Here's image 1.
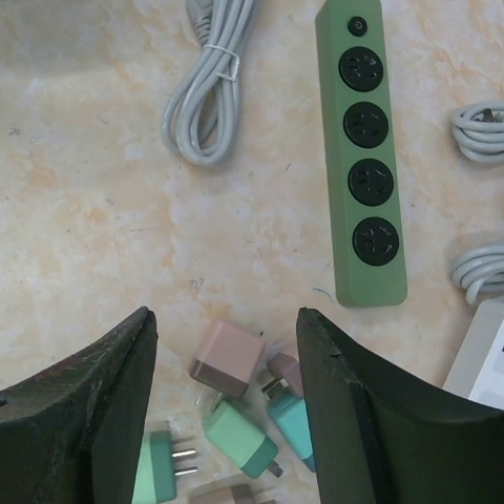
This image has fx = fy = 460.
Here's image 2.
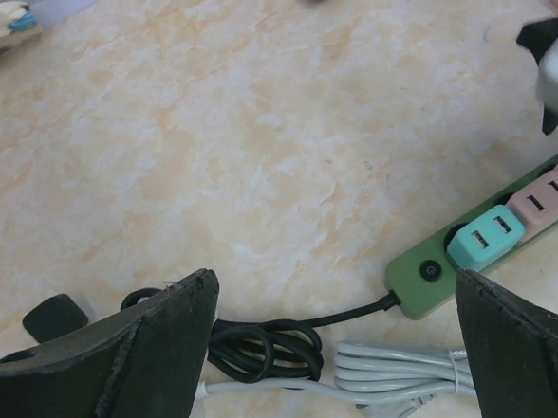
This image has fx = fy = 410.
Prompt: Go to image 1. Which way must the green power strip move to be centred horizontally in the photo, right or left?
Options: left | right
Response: left

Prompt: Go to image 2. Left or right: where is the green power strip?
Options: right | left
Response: right

